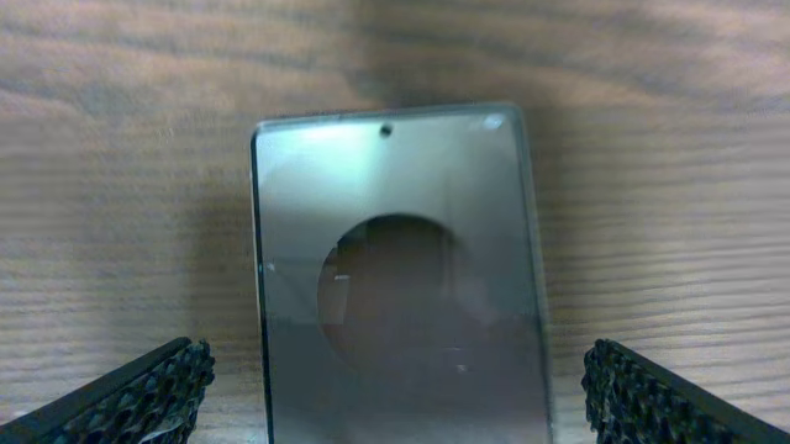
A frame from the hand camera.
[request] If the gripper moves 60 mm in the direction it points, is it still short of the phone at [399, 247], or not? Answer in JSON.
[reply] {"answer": false}
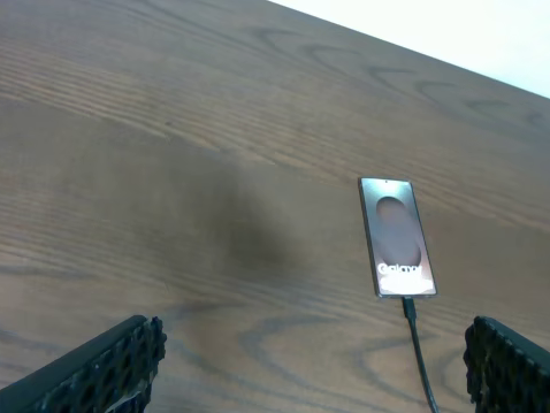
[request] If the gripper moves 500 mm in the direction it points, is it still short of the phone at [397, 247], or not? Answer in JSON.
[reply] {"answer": false}
